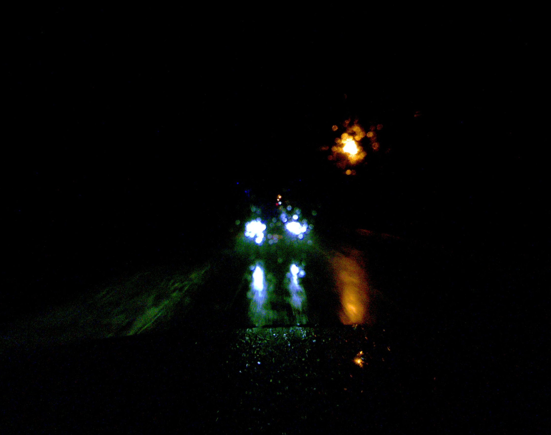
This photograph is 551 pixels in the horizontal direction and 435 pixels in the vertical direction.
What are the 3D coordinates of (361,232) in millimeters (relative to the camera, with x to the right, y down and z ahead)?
(5709, 1024, 14887)

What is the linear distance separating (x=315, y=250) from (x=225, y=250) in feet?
11.8

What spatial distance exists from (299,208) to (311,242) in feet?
167

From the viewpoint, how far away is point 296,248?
9.17 m

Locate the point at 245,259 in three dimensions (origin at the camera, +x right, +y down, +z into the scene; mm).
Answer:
(-1053, 1449, 7795)

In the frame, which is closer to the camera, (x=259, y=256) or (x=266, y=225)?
(x=259, y=256)

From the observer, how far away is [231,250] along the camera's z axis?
9365 millimetres

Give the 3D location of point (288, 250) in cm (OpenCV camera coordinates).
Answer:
(52, 130, 879)

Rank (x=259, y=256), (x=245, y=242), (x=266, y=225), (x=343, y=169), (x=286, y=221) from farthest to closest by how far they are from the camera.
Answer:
(x=343, y=169), (x=245, y=242), (x=286, y=221), (x=266, y=225), (x=259, y=256)

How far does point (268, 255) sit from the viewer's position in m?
8.20

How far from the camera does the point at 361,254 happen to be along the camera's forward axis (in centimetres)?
807

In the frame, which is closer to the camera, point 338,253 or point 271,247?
point 338,253

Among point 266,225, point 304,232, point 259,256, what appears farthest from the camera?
point 304,232

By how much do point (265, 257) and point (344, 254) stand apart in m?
2.79

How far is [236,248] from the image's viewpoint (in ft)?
32.4

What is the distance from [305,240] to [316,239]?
0.74m

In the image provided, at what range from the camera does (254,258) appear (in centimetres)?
788

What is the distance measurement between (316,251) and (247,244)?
146 inches

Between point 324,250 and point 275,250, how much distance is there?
6.55 ft

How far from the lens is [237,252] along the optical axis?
897 cm

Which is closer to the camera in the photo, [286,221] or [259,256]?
[259,256]

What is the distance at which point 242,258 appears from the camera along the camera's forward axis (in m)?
7.84

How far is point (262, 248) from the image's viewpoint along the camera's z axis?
31.8ft
